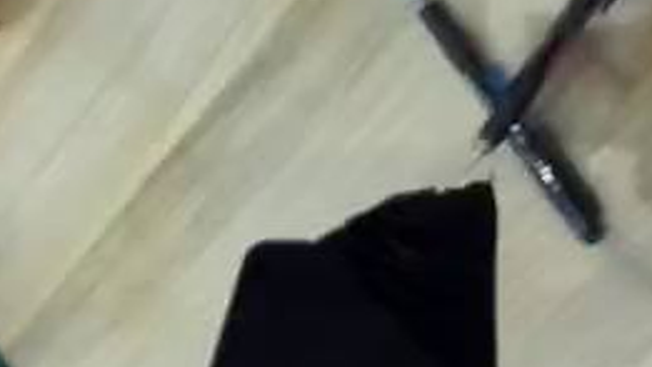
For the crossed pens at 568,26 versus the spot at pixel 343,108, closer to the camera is the crossed pens at 568,26.
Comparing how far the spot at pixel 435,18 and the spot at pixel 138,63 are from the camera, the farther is the spot at pixel 138,63.
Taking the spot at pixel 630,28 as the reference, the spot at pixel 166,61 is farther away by 3.9 inches.
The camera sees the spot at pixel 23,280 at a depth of 21.1 inches.
